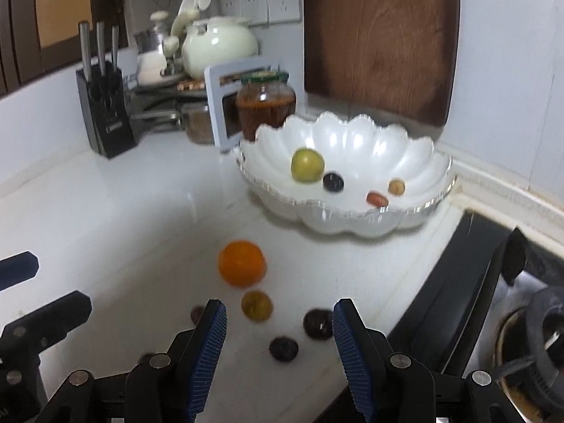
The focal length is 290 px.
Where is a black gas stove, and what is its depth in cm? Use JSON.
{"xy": [499, 306], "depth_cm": 21.3}
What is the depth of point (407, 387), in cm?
6.3
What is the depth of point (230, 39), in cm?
45.4
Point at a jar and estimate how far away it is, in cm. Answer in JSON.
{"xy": [266, 100], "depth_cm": 42.9}
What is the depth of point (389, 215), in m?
0.246
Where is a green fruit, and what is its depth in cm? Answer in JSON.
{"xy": [307, 163], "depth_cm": 37.8}
